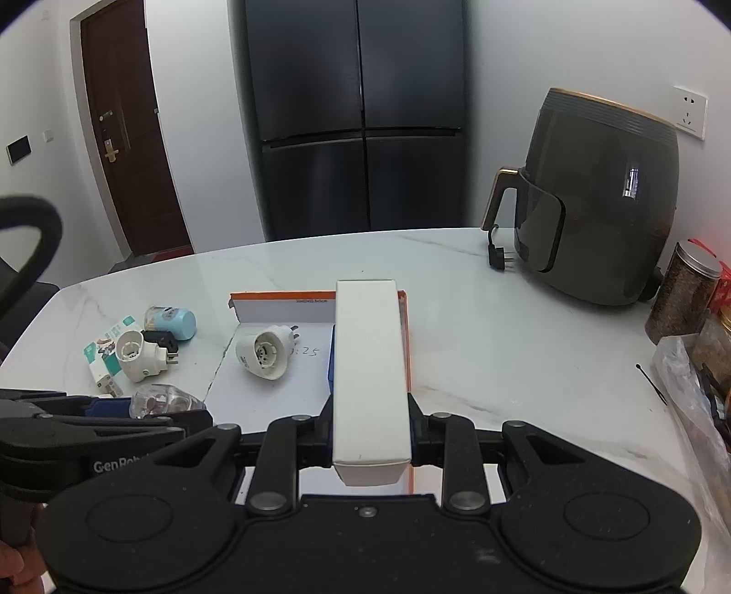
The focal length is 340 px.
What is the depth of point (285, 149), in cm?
118.7
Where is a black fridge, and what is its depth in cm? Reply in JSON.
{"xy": [359, 110], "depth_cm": 112.7}
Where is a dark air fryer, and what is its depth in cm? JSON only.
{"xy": [597, 180], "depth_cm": 33.2}
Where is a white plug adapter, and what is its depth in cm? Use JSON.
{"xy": [262, 353], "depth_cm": 34.6}
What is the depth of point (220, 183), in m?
1.208
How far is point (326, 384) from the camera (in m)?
0.363
